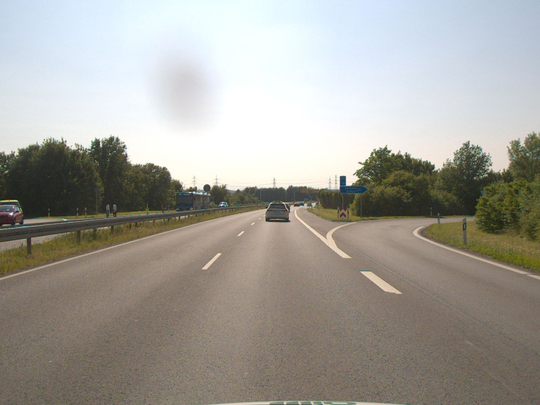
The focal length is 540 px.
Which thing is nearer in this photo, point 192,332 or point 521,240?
point 192,332

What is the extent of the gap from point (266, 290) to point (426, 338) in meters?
3.78

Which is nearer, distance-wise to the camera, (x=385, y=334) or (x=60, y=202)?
(x=385, y=334)

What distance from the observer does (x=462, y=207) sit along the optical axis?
7254cm

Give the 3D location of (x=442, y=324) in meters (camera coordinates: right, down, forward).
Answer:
(2.21, 1.49, 6.95)

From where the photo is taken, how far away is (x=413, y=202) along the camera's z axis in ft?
209

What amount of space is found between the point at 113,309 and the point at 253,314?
79.6 inches

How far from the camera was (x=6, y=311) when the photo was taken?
7.61m

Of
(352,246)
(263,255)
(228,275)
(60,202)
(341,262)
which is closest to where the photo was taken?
(228,275)

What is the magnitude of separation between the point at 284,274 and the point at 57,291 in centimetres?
454

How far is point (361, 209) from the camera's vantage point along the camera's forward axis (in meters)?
65.0

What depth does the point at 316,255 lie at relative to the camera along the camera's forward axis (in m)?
15.7

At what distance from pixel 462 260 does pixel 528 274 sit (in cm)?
314

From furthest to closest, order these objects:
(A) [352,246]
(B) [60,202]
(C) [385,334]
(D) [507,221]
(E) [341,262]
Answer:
(B) [60,202] > (D) [507,221] > (A) [352,246] > (E) [341,262] > (C) [385,334]

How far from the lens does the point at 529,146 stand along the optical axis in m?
78.6

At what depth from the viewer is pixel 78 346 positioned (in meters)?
5.82

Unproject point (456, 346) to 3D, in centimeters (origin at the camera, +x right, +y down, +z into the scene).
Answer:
(203, 149, 588)

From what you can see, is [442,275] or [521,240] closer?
[442,275]

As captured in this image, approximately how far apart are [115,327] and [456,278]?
295 inches

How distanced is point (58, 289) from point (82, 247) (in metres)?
8.58

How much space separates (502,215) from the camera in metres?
33.5

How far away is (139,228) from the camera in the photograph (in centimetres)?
2528

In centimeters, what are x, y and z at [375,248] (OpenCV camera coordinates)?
(362, 150, 1855)
